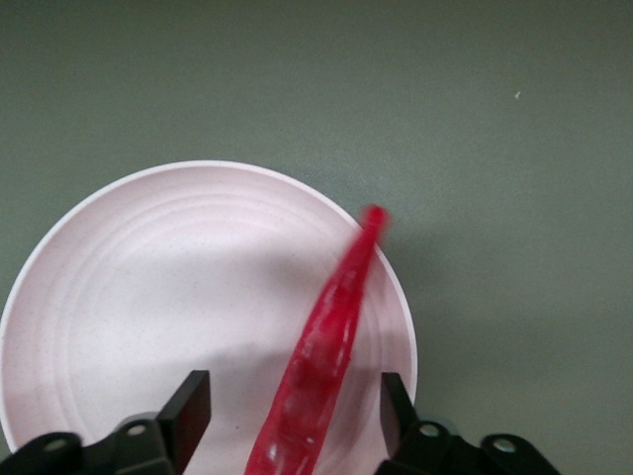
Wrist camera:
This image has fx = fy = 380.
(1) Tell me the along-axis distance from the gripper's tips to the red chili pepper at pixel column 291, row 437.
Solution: 0.7 in
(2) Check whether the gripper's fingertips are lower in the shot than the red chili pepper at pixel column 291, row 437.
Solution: no
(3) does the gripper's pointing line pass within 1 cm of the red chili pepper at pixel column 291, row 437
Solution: no
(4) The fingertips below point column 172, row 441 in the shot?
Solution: no
